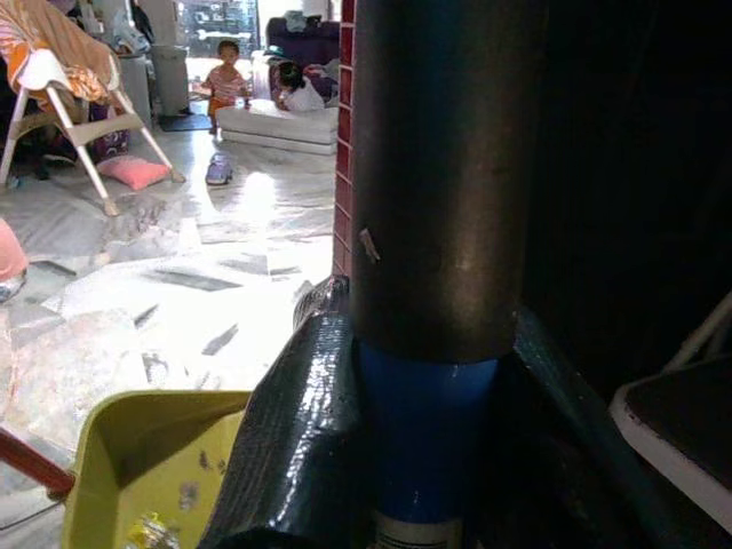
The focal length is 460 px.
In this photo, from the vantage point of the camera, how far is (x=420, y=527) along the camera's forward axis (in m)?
0.066

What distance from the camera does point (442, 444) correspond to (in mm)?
63

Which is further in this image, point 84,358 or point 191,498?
point 84,358

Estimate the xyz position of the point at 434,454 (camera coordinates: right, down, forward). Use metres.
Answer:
(0.009, 0.025, 0.063)

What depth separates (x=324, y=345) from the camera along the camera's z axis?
63 millimetres

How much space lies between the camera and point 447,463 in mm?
64

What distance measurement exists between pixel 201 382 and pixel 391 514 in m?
1.258

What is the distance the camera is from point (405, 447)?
0.063 meters

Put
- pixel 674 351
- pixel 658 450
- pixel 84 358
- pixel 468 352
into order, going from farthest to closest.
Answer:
1. pixel 84 358
2. pixel 674 351
3. pixel 658 450
4. pixel 468 352

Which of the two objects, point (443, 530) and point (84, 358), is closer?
point (443, 530)

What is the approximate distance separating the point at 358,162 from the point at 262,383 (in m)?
0.032

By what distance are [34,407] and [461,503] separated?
1360 mm

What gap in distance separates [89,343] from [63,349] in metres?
0.065

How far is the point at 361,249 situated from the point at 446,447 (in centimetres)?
2.9

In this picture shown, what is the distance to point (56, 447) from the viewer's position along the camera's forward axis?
102.5 cm

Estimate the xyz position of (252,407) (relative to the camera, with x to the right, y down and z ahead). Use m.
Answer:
(-0.014, 0.018, 0.060)

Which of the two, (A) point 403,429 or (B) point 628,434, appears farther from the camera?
(B) point 628,434

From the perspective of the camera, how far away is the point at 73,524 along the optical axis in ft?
1.673

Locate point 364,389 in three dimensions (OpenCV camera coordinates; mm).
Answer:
(0, 16, 61)

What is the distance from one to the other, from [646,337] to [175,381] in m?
1.085

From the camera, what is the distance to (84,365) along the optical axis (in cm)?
125.1

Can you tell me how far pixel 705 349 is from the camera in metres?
0.803

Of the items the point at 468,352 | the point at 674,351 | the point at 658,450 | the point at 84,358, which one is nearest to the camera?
the point at 468,352
